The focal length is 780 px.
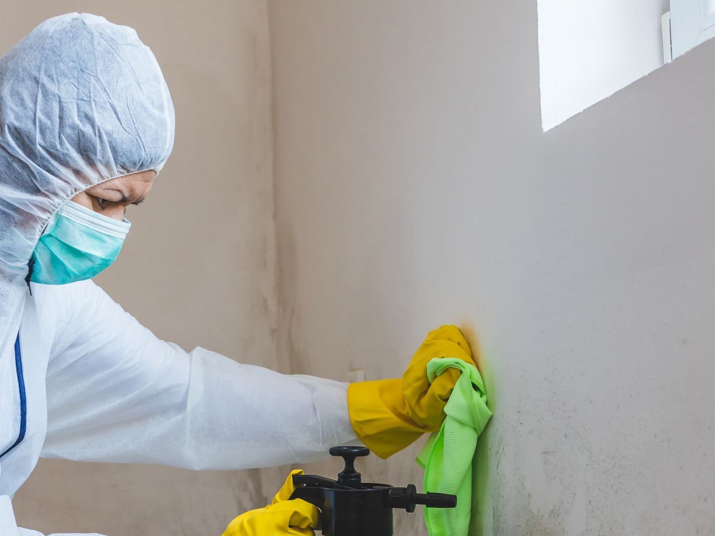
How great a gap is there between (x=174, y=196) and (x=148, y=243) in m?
0.13

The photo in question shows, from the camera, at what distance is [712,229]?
0.67 metres

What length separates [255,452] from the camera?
126 centimetres

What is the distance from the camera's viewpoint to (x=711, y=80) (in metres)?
0.67

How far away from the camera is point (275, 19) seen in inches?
76.4

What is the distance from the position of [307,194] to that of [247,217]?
25cm

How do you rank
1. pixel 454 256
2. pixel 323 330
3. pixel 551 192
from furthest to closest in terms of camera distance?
pixel 323 330 > pixel 454 256 > pixel 551 192

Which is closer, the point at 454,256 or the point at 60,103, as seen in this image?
the point at 60,103

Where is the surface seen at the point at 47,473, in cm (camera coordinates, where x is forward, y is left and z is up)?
(168, 67, -44)

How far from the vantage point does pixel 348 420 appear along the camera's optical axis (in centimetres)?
122

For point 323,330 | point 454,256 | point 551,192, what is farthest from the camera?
point 323,330

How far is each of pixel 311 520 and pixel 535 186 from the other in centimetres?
51

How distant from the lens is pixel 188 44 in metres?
1.89

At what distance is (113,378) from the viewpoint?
1.24 metres

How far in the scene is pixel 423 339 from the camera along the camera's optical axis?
1.25m

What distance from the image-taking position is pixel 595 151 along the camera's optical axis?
2.74ft

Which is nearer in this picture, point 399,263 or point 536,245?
point 536,245

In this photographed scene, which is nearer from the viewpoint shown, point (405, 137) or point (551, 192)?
point (551, 192)

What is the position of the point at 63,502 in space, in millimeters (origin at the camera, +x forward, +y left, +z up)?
(1680, 635, -509)

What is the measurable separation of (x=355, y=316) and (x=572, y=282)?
0.67m

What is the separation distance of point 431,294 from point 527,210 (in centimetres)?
28

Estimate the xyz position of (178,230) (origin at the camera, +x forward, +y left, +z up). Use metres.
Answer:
(1.84, 0.42, 0.09)

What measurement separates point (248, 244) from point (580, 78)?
3.62 ft
